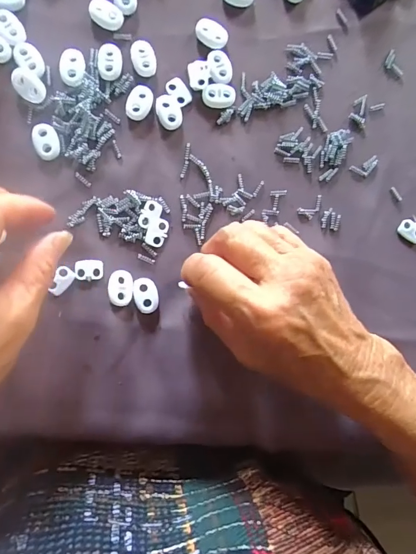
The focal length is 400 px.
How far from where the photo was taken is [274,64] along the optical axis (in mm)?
280

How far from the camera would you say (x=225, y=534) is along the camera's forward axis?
0.215m

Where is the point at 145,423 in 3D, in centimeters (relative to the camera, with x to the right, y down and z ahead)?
(-4.1, 9.6, 26.1)

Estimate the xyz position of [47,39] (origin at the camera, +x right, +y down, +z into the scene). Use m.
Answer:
(-0.103, -0.153, 0.258)

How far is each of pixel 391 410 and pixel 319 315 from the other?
0.227 ft

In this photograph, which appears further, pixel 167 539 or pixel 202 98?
pixel 202 98

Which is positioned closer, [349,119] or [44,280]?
[44,280]

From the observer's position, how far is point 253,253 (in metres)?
0.214

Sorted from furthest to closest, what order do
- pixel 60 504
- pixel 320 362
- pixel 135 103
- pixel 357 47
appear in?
pixel 357 47 → pixel 135 103 → pixel 60 504 → pixel 320 362

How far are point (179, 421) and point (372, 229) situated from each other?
0.623 ft

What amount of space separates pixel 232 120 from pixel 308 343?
162 mm

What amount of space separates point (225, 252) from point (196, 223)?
2.08 inches

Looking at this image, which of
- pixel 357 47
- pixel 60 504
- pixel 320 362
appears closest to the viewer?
pixel 320 362

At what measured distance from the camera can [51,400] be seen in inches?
9.88

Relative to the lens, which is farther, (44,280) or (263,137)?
(263,137)

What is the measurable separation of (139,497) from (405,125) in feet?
1.036

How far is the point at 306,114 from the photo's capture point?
282mm

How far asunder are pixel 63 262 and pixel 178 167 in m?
0.098

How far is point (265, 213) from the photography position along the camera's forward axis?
0.278m

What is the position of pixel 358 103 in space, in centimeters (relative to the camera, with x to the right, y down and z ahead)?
(10.8, -12.5, 28.8)

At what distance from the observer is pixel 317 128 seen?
28.3 cm

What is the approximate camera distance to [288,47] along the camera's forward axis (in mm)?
281

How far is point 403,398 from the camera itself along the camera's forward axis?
0.221m
